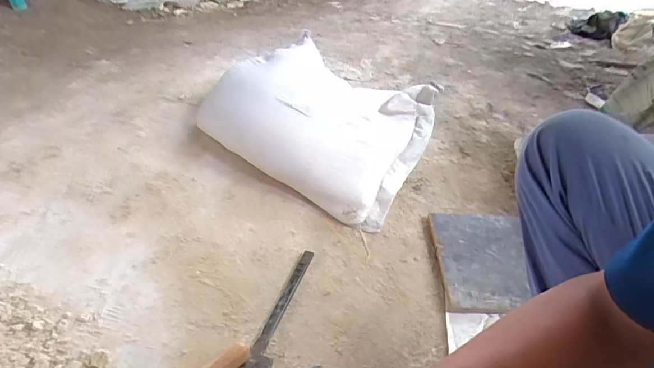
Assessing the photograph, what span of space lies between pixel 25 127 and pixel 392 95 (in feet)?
3.667

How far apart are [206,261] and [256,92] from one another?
431 millimetres

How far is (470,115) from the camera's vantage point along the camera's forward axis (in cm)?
132.5

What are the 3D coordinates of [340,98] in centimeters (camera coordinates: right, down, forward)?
(3.7, -23.0, 104.6)

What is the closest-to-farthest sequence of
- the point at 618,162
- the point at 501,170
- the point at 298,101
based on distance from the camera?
1. the point at 618,162
2. the point at 298,101
3. the point at 501,170

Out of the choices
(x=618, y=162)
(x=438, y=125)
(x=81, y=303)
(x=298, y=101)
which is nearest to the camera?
(x=618, y=162)

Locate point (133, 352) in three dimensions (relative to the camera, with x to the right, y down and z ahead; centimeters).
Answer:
(-32.4, 28.3, 65.1)

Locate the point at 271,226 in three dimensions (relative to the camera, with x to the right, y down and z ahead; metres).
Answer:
(-0.125, 0.095, 0.872)

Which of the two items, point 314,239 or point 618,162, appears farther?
point 314,239

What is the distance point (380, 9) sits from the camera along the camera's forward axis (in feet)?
8.131

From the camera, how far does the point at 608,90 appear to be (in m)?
1.558

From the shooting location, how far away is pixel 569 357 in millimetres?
314

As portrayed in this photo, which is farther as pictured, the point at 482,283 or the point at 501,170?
the point at 501,170

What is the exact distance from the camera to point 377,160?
951mm

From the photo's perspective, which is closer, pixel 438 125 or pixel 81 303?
pixel 81 303

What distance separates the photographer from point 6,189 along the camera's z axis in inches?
39.66

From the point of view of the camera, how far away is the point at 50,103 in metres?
1.293

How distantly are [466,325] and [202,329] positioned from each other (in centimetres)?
46.4

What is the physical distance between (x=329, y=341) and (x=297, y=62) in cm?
72.0

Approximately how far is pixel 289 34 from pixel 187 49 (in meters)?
0.453

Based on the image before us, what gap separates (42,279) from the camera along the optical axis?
780mm

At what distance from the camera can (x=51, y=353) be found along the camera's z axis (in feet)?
2.121

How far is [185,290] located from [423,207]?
55.8 cm
